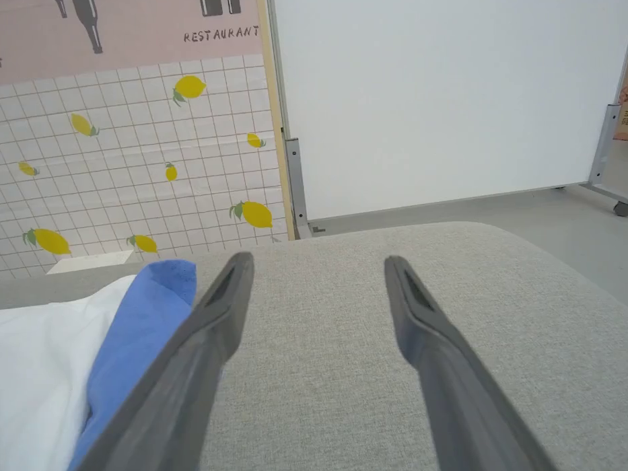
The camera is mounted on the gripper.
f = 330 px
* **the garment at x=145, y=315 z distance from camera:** 27 centimeters
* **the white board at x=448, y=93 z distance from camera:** 102 centimeters
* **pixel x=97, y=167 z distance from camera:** 84 centimeters
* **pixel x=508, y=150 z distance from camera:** 114 centimeters
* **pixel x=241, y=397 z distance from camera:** 24 centimeters
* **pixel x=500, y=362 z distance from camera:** 26 centimeters
